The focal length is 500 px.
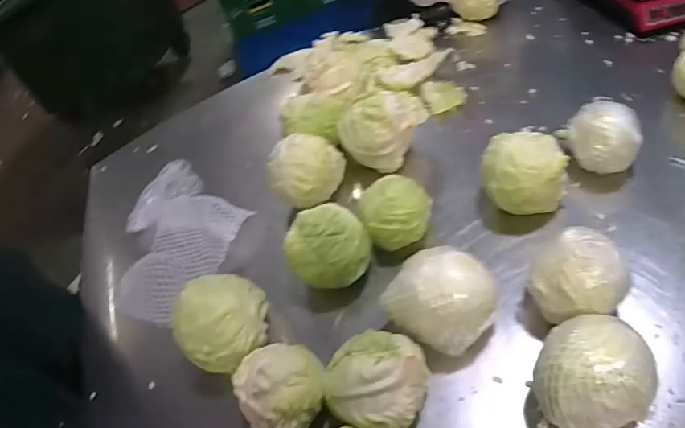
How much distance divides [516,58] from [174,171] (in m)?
0.755

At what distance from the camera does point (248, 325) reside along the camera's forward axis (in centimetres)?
65.0

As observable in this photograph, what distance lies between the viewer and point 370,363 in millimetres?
514

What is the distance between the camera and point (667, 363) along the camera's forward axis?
1.731ft

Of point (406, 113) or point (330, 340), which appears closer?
point (330, 340)

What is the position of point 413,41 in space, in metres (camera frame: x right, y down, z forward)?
(0.142, -0.392, 1.064)

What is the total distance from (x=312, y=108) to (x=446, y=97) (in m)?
0.262

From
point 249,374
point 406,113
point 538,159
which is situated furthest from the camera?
point 406,113

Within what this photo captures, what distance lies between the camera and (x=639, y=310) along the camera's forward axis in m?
0.575

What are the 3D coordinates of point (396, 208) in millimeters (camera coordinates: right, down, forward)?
(74, -8, 682)

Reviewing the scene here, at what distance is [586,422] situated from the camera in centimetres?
43.7

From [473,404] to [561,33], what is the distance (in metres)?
0.879

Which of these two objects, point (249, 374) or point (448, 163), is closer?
point (249, 374)

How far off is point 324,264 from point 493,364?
0.862 ft

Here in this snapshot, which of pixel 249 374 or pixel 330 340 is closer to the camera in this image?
pixel 249 374

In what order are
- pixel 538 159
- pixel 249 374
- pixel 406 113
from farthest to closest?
1. pixel 406 113
2. pixel 538 159
3. pixel 249 374

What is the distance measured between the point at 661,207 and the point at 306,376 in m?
0.596

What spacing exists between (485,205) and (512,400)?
315 millimetres

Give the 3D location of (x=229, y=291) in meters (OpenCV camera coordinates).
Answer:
(-0.153, 0.098, 0.648)

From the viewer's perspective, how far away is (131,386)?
29.17 inches

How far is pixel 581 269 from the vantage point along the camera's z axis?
1.699ft

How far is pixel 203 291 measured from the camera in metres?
0.640

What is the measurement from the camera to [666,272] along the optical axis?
23.50 inches
